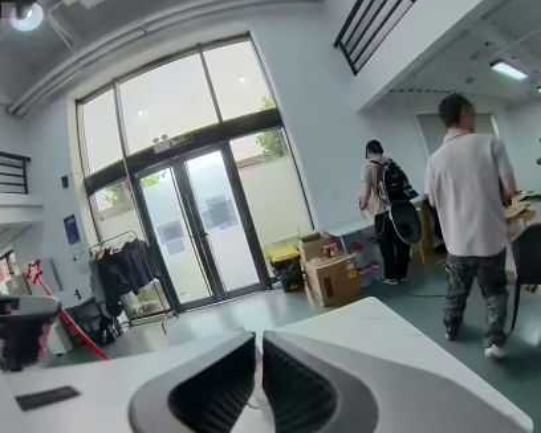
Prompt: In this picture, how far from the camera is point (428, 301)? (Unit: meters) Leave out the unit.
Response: 1.58

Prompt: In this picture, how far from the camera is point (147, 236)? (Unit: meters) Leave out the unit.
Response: 2.81

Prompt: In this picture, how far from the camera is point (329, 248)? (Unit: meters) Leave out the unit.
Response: 2.35

